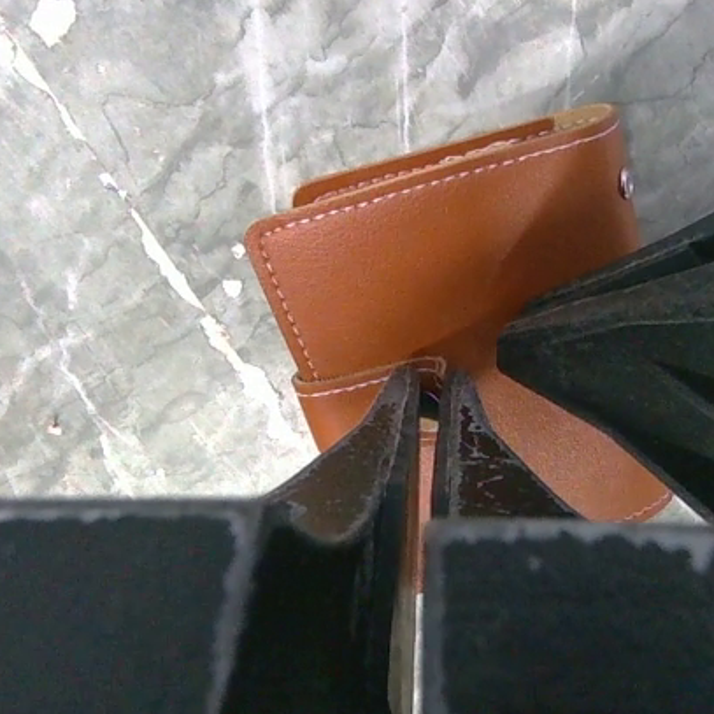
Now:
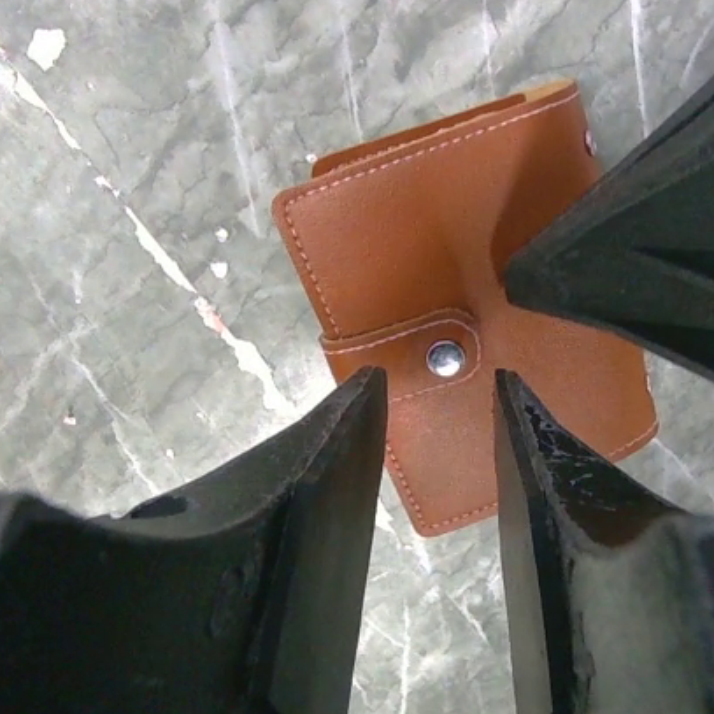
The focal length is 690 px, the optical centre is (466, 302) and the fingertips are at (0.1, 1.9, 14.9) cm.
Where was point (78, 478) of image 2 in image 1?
[59, 488]
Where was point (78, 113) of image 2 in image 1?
[84, 99]
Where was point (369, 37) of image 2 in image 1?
[432, 43]
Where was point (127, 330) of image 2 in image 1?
[123, 343]
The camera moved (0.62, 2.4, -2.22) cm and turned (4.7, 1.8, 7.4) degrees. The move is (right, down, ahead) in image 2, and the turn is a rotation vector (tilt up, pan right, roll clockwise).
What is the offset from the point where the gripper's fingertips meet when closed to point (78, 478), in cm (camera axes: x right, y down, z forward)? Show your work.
Match in image 1: (59, 488)
Lens distortion: small
With the camera's turn undone = (59, 488) rotated by (-4.7, -1.8, -7.4) degrees = (49, 610)
Shift in y = 610 - 478 = 132 px
Pixels from centre = 610 - 302 = 308 px
Depth = (focal length × move down - pixels from centre × move ahead) / shift = (690 × 2.4 - 308 × (-2.22)) / 132 = (1656 - (-683.76)) / 132 = 2339.76 / 132 = 17.7 cm
Right of the camera ≈ -10.1 cm
Down from the camera ≈ 4.6 cm
From the fingertips = (right, down, depth) - fingertips = (-10.1, 4.6, 17.7) - (0.1, 1.9, 14.9) = (-10.2, 2.7, 2.8) cm
Between the fingers? no
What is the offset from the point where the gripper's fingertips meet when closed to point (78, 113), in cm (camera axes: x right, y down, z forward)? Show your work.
Match in image 1: (84, 99)
Lens distortion: small
With the camera's turn undone = (84, 99) rotated by (-4.7, -1.8, -7.4) degrees = (43, 208)
Shift in y = 208 - 113 = 95 px
Pixels from centre = 208 - 302 = -94 px
Depth = (focal length × move down - pixels from centre × move ahead) / shift = (690 × 2.4 - (-94) × (-2.22)) / 95 = (1656 - 208.68) / 95 = 1447.32 / 95 = 15.2 cm
Right of the camera = (x - centre x) × depth / focal length = (78 - 466) × 15.2 / 690 = -8.5 cm
Down from the camera = (y - centre y) × depth / focal length = (113 - 302) × 15.2 / 690 = -4.2 cm
From the fingertips = (right, down, depth) - fingertips = (-8.5, -4.2, 15.2) - (0.1, 1.9, 14.9) = (-8.6, -6.1, 0.3) cm
Between the fingers? no
